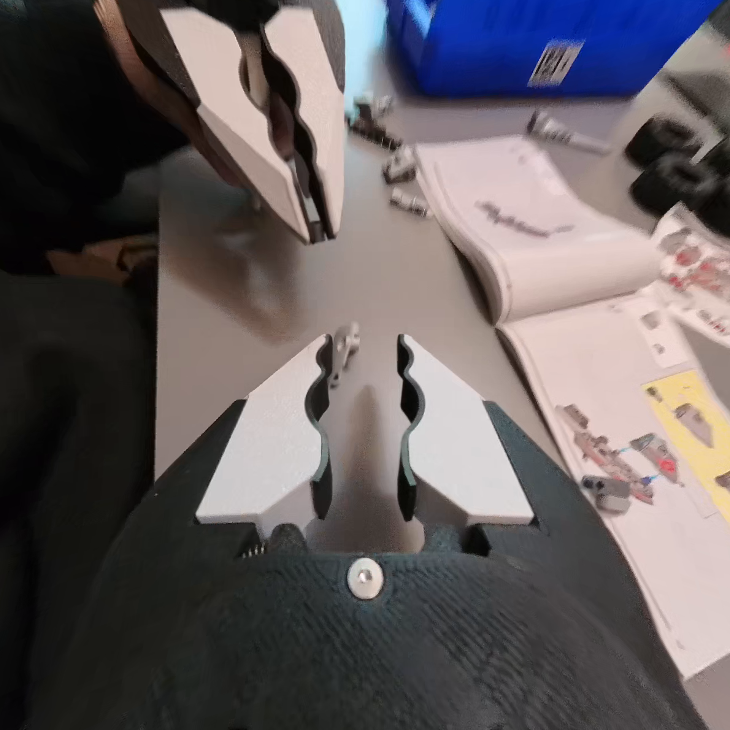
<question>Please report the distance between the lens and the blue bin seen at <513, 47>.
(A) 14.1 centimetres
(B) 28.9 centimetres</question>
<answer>(B)</answer>
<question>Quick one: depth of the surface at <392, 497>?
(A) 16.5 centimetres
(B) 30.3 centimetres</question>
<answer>(A)</answer>
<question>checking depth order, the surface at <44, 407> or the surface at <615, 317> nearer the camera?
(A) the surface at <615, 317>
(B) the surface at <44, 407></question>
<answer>(B)</answer>
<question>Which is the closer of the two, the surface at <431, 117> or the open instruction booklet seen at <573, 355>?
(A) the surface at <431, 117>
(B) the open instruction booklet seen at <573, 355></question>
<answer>(B)</answer>
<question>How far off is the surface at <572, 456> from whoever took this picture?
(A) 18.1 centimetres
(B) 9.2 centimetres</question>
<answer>(A)</answer>
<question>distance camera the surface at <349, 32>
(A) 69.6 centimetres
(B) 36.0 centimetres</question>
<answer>(B)</answer>
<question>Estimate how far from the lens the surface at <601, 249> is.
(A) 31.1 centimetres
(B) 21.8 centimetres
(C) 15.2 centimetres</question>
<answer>(B)</answer>
